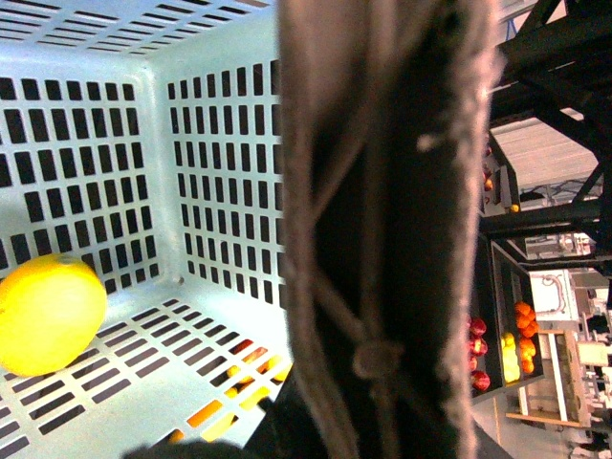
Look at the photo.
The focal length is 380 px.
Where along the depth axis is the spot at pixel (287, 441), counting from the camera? 5.4 cm
